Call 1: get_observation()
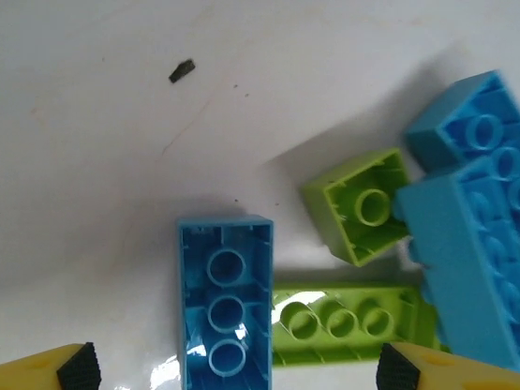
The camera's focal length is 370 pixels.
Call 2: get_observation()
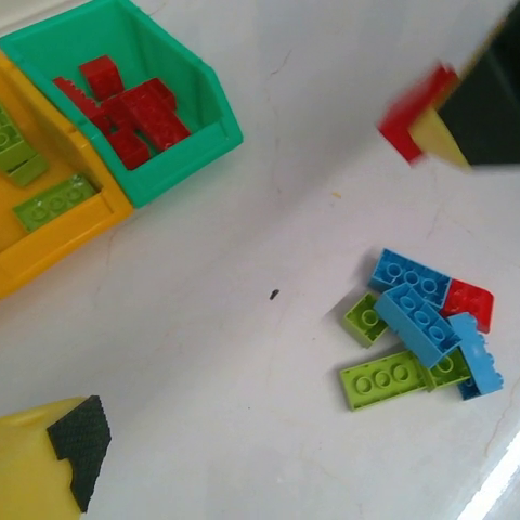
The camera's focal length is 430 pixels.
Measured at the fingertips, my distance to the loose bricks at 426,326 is 26.3 centimeters.
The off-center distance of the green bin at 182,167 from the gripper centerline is 11.3 centimeters to the left.
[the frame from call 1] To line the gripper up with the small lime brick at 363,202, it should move 4.7 centimeters to the right and 2.0 centimeters up.
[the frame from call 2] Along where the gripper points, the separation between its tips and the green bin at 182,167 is 30.0 centimeters.
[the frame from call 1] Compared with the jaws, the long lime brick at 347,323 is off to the right.
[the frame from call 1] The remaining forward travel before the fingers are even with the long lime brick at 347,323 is 4.9 centimeters.
